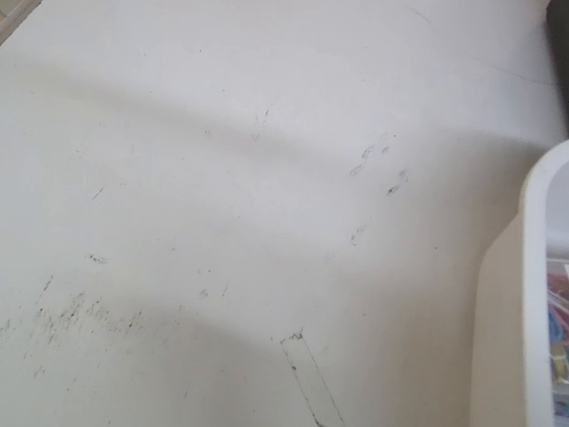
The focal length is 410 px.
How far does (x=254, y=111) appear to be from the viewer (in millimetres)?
297

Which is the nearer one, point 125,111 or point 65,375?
point 65,375

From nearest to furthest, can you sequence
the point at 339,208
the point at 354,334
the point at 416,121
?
the point at 354,334 < the point at 339,208 < the point at 416,121

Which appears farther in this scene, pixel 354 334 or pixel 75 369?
pixel 354 334

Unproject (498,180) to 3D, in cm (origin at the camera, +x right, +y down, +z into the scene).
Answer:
(12.7, -1.8, 29.0)

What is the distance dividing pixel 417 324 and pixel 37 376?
7.78 inches

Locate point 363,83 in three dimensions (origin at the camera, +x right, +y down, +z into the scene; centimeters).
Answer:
(5.3, -8.7, 32.4)

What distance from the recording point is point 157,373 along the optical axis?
0.640 feet

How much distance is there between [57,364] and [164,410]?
0.060 meters

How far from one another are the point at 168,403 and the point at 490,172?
23.4 centimetres

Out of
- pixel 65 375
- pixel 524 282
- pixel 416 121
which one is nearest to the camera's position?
pixel 524 282

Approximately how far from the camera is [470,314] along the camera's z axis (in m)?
0.238

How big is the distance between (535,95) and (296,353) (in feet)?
0.816

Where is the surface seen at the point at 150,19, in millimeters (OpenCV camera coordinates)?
(-114, -152, 340)

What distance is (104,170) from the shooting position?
0.255 m

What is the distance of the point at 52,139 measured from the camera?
0.861ft

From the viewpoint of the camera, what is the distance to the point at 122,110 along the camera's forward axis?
28.4 centimetres

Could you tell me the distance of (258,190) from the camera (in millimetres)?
262

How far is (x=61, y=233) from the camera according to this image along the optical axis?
0.746 ft

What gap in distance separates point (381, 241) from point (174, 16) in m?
0.243

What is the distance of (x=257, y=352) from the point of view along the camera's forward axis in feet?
0.686

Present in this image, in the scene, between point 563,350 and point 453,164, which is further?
point 453,164
